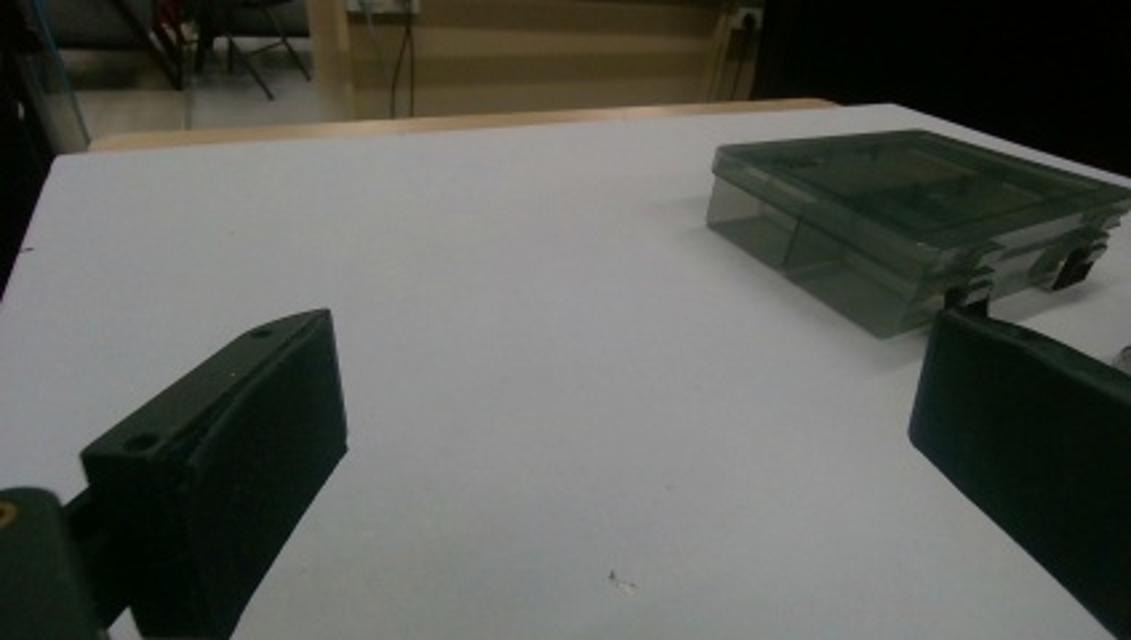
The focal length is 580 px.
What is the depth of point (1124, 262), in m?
0.370
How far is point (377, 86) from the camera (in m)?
1.494
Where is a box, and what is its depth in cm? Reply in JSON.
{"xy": [905, 222], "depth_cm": 26.0}
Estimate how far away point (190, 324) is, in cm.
22.2
